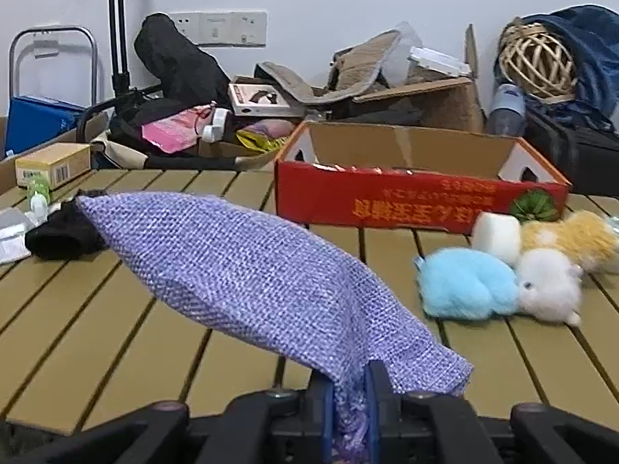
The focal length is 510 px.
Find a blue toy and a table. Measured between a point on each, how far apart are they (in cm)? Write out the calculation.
Blue toy: at (466, 290), depth ≈ 40.1 cm
Table: at (68, 328), depth ≈ 37.2 cm
Difference across the image ≈ 32.6 cm
Depth difference = 40.1 − 37.2 = 2.9 cm
Straight-line distance = √(difference across the image² + depth difference²) = √(32.6² + 2.9²) = 32.7 cm
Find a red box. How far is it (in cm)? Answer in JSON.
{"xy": [418, 200], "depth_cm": 56.1}
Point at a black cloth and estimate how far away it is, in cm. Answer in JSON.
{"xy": [62, 231], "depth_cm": 45.3}
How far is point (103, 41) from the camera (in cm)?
119.1
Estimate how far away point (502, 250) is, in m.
0.45
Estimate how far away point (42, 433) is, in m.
0.26
